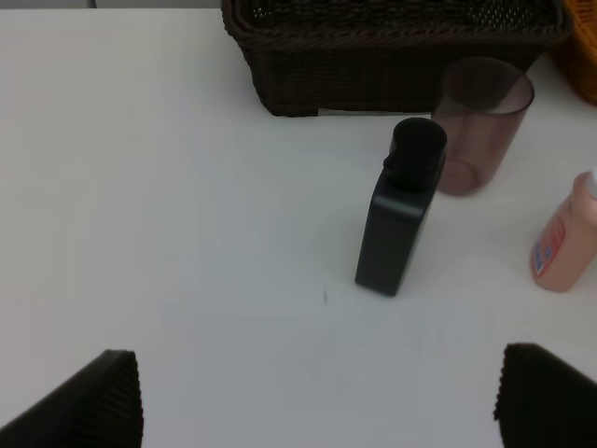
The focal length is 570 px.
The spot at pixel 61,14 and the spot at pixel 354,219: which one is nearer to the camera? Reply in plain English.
The spot at pixel 354,219 is nearer.
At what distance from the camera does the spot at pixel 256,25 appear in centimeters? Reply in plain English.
Estimated at 59.4 centimetres.
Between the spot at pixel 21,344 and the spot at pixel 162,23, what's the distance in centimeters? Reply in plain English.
About 40.8 centimetres, straight-line.
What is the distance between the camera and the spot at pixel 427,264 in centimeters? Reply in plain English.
45.1 centimetres from the camera.
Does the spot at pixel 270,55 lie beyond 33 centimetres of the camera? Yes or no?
yes
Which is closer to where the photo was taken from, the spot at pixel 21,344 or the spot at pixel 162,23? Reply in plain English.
The spot at pixel 21,344 is closer to the camera.
